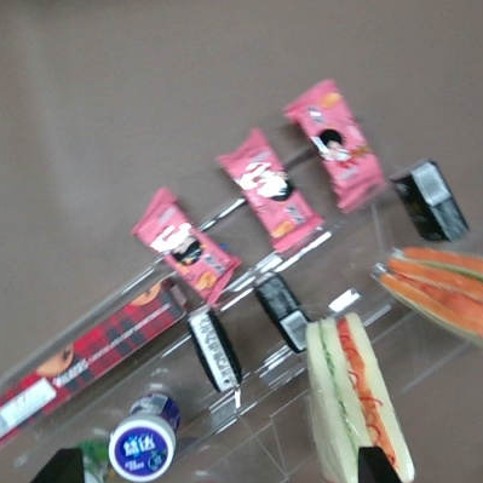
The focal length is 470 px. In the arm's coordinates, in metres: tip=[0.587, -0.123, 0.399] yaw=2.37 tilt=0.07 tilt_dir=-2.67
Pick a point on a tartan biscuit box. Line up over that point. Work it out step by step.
Tartan biscuit box: pixel (59, 375)
Where the gripper would land: (241, 314)
Offset right in the image ≈ -0.174 m
Offset up in the image ≈ -0.044 m
Image right, in the arm's axes = (cos(yaw), sin(yaw)) = (cos(2.37), sin(2.37)) = (-0.717, 0.697)
Image up, in the arm's axes = (-sin(yaw), cos(yaw)) = (-0.697, -0.717)
Move = offset right × image right + offset up × image up = -0.174 × (-0.717, 0.697) + (-0.044) × (-0.697, -0.717) = (0.155, -0.090) m
Goal = tip + move = (0.587, -0.123) + (0.155, -0.090) = (0.742, -0.213) m
Length of the move = √(0.155² + (-0.090)²) = 0.179 m
Lined up before moving (within 0.02 m)? 0.179 ≥ 0.02, so no
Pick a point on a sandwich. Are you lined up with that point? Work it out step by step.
Sandwich: pixel (352, 412)
Where the gripper would land: (241, 314)
Offset right in the image ≈ 0.086 m
Offset up in the image ≈ -0.053 m
Image right, in the arm's axes = (cos(yaw), sin(yaw)) = (cos(2.37), sin(2.37)) = (-0.717, 0.697)
Image up, in the arm's axes = (-sin(yaw), cos(yaw)) = (-0.697, -0.717)
Move = offset right × image right + offset up × image up = 0.086 × (-0.717, 0.697) + (-0.053) × (-0.697, -0.717) = (-0.025, 0.098) m
Goal = tip + move = (0.587, -0.123) + (-0.025, 0.098) = (0.562, -0.025) m
Length of the move = √((-0.025)² + 0.098²) = 0.101 m
Lined up (within 0.02 m)? 0.101 ≥ 0.02, so no
